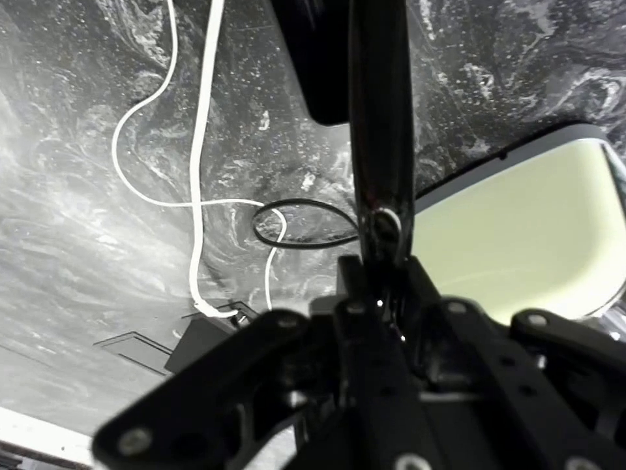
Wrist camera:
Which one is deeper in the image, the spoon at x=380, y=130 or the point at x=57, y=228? The point at x=57, y=228.
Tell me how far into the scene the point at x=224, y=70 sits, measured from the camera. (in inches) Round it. 16 in.
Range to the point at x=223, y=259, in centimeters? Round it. 66 cm.
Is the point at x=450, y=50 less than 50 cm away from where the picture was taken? Yep.
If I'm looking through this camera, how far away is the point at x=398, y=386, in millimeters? 91 mm.
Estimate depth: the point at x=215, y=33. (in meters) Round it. 0.39 m.
